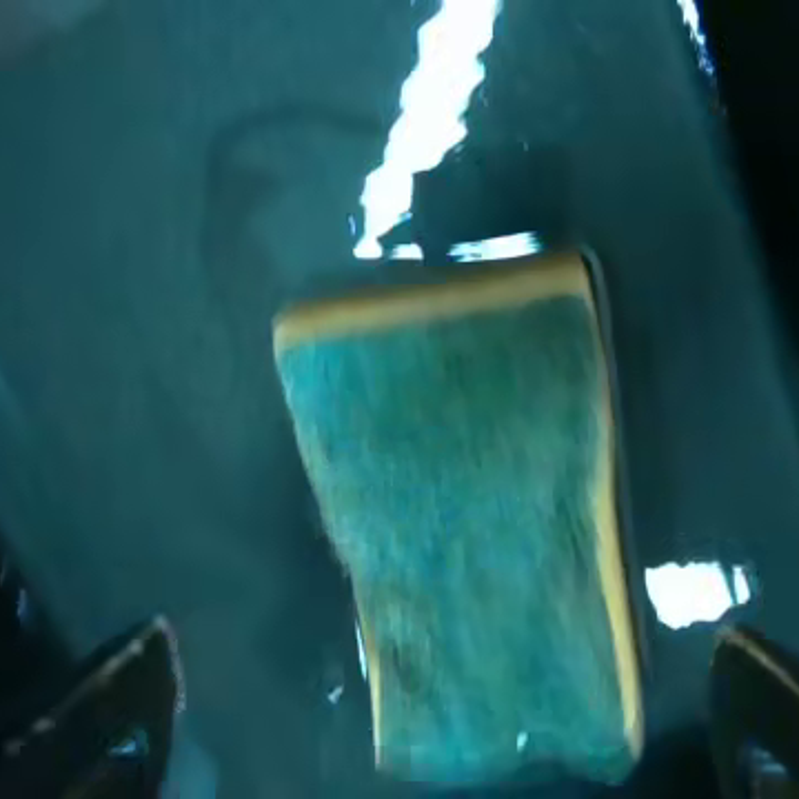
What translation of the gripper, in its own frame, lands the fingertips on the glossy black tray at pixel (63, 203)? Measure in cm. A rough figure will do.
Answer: 8 centimeters to the left, then 5 centimeters up, then 7 centimeters forward.
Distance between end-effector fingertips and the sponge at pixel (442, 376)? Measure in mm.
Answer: 46 millimeters.
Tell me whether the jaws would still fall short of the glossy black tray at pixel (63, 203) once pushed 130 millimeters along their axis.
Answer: No.
